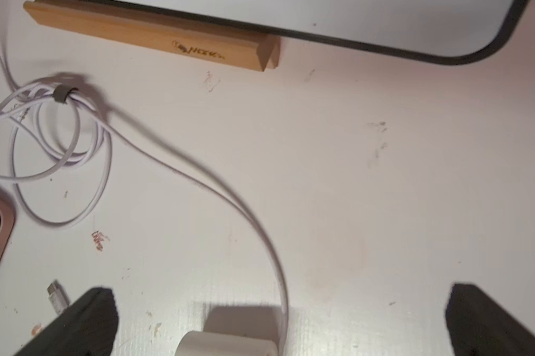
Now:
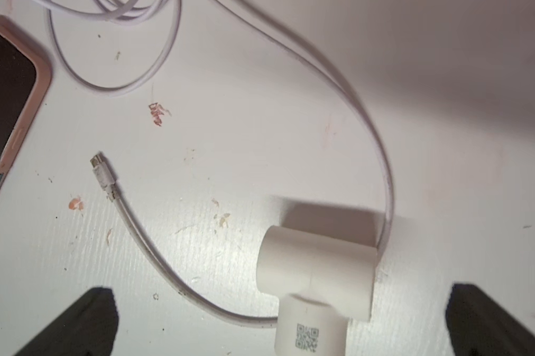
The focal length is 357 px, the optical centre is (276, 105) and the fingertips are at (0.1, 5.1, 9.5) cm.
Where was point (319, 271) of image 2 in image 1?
out of view
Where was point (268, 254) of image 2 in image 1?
out of view
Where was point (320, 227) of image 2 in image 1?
[232, 327]
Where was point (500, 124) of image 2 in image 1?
[357, 218]
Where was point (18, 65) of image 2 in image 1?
out of view
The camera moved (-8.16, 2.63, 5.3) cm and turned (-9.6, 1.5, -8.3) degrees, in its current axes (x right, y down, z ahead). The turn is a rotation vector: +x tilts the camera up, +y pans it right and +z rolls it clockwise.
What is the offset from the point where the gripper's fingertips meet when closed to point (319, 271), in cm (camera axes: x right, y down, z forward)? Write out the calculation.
Same point in image 1: out of view, so can't triangulate
Estimated depth ≈ 18.7 cm
Right of the camera ≈ 2.3 cm
Down from the camera ≈ 8.1 cm
Offset = (right, down, depth) - fingertips = (2.3, 8.1, 18.7) - (0.1, 5.1, 9.5) = (2.2, 3.0, 9.2) cm
Between the fingers? no
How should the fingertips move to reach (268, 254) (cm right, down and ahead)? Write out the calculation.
Same point in image 1: out of view, so can't triangulate
Estimated depth ≈ 19.5 cm
Right of the camera ≈ -0.4 cm
Down from the camera ≈ 7.6 cm
Offset = (right, down, depth) - fingertips = (-0.4, 7.6, 19.5) - (0.1, 5.1, 9.5) = (-0.5, 2.5, 10.0) cm
Between the fingers? no
